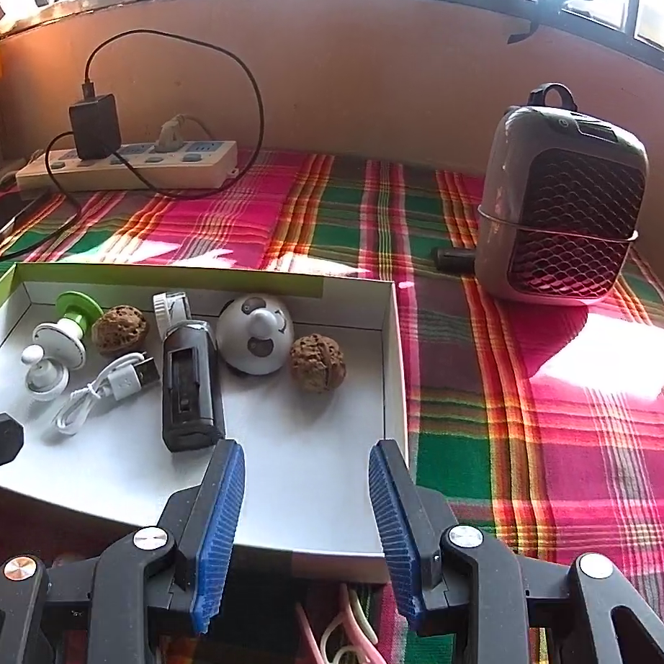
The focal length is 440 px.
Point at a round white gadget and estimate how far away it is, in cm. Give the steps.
Pixel: (254, 333)
Edges: (248, 294), (261, 376)
Span in pixels = sqrt((261 - 248)^2 + (376 - 294)^2) = 83 px
Real span ≈ 4.4 cm
Distance from the camera = focal length * real span / span in pixels = 440 * 4.4 / 83 = 23.3 cm
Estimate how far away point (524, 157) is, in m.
0.214
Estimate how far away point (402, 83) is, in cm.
40.9
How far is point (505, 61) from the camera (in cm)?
36.1
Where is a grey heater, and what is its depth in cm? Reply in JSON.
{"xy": [562, 218], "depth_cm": 22.7}
